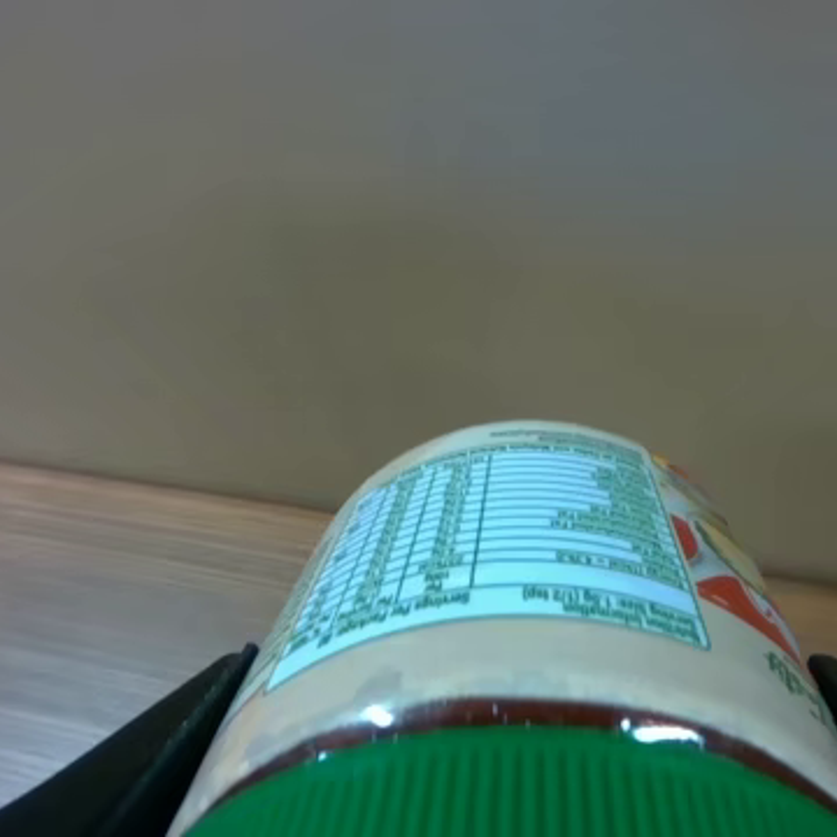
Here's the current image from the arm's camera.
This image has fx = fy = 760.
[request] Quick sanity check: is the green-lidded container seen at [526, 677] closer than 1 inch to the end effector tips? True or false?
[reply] false
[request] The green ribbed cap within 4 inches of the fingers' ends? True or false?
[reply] true
